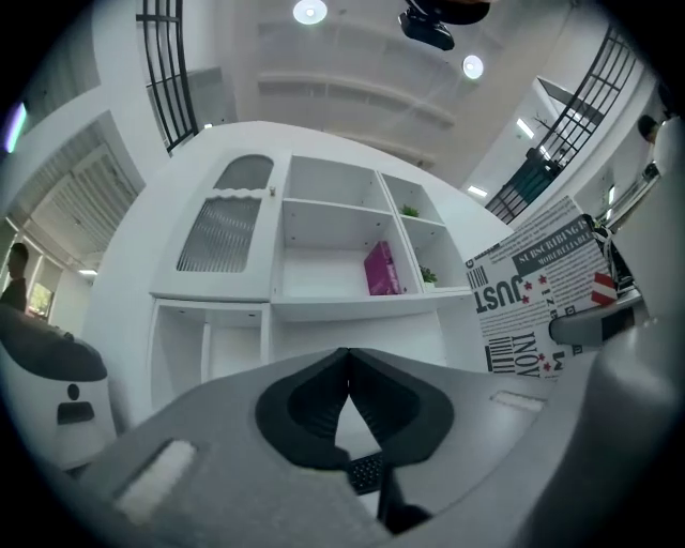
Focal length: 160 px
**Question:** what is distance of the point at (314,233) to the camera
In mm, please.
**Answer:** Around 610 millimeters.

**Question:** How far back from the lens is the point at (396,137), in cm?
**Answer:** 335.9 centimeters.

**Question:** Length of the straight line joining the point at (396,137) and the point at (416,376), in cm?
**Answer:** ~496.3 centimeters

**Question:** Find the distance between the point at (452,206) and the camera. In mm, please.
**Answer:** About 1281 millimeters from the camera.

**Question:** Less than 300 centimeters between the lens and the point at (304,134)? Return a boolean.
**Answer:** True

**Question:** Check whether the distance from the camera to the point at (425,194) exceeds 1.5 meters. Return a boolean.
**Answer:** False

